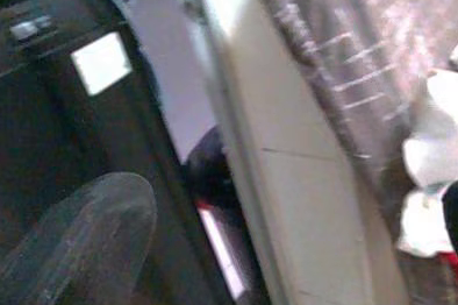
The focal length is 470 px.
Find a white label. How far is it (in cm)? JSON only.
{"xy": [101, 61], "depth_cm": 51.1}
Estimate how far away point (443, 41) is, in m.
0.448
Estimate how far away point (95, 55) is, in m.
0.504
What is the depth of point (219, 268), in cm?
78.7
